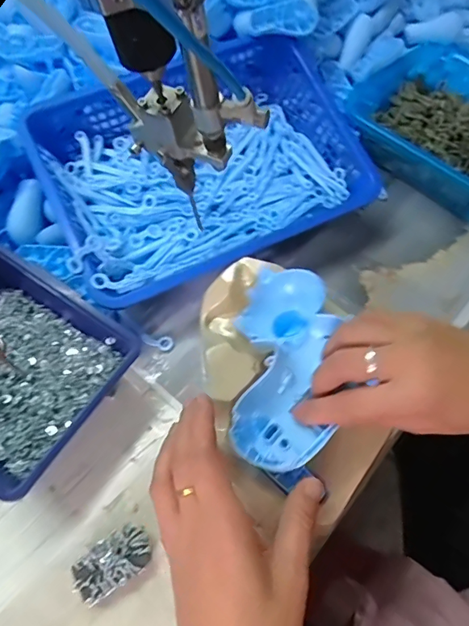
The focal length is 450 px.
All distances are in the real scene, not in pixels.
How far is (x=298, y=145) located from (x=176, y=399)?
0.29m

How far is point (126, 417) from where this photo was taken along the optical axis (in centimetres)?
37.6

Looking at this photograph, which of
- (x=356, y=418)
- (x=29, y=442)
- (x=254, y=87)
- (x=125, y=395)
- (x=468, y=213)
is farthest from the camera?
(x=254, y=87)

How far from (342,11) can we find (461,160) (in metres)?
0.22

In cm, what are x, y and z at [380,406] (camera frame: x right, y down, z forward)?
(8.9, 5.7, 27.1)

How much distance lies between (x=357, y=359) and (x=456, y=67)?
45.2cm

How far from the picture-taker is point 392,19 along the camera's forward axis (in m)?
0.54

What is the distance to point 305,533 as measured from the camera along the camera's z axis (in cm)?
25.8

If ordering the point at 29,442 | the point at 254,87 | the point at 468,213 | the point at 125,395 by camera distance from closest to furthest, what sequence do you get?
the point at 29,442 → the point at 125,395 → the point at 468,213 → the point at 254,87

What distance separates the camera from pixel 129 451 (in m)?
0.36

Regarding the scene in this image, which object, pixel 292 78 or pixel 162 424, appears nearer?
pixel 162 424

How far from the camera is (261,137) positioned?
47.3 cm

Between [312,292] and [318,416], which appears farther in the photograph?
[312,292]

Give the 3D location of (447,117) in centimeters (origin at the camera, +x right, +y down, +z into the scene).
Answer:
(24.3, -22.4, 51.0)

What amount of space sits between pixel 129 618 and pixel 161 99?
0.33 metres

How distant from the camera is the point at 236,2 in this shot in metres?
0.46

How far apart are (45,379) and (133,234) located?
5.90 inches

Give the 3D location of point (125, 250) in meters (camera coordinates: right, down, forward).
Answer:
(-0.099, -0.057, 0.405)

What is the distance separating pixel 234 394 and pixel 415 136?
37.6 centimetres

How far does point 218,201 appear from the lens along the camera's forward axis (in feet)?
1.48

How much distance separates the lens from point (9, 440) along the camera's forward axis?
0.34 m

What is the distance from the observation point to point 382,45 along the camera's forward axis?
0.52 m

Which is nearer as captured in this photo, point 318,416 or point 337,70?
point 318,416
